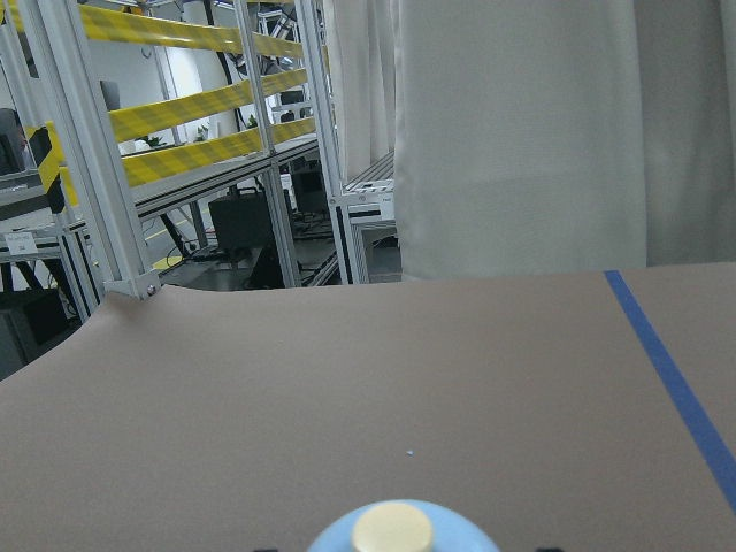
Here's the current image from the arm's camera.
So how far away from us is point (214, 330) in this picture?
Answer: approx. 410 mm
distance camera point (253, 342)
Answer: approx. 379 mm
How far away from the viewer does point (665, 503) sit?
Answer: approx. 189 mm
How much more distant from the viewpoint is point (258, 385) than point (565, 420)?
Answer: approx. 76 mm
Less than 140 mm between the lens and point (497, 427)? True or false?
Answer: false
